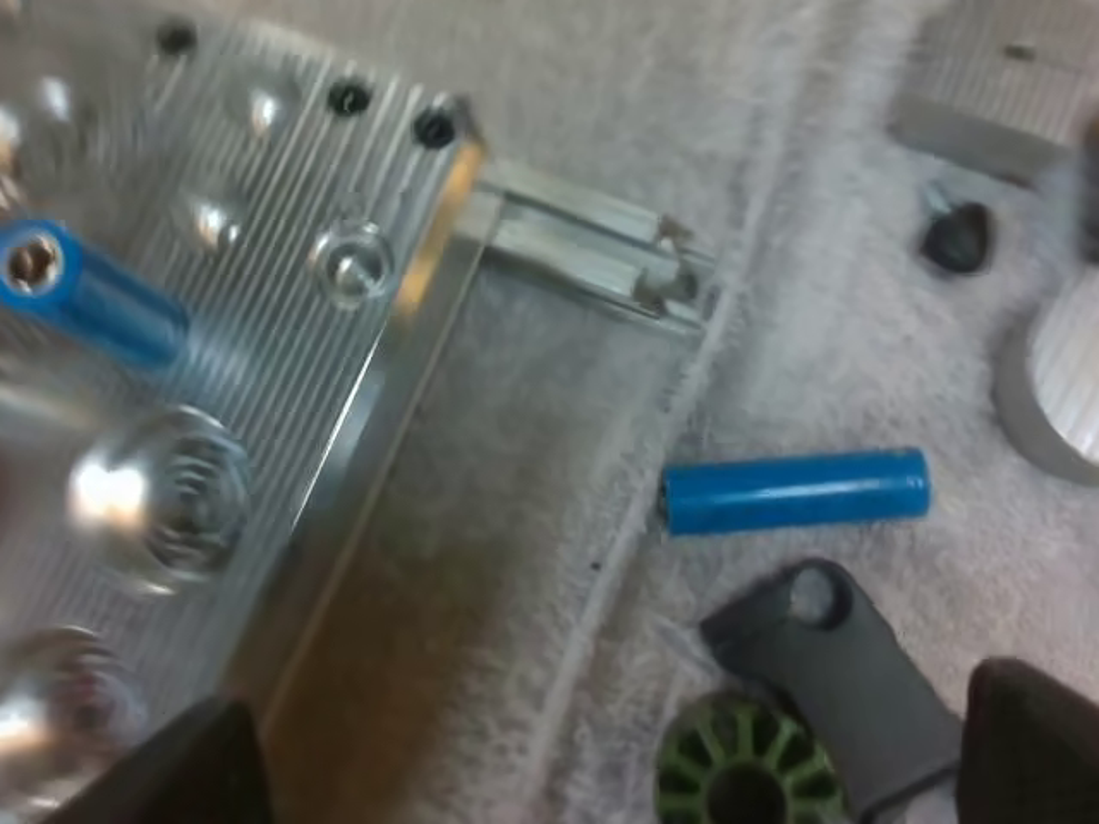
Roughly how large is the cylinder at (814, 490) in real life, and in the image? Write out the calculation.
Real span ≈ 6.4 cm
Edges: (663, 502), (930, 481)
Apparent span = √((930 − 663)² + (502 − 481)²) = 268 px
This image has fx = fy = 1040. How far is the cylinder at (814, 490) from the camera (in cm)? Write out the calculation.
Depth = focal length × real span / apparent span = 1040 × 6.4 / 268 = 24.8 cm
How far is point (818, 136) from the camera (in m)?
0.280
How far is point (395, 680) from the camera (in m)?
0.262
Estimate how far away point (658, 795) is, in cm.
22.7
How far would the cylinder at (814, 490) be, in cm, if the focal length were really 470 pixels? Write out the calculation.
Depth = focal length × real span / apparent span = 470 × 6.4 / 268 = 11.2 cm
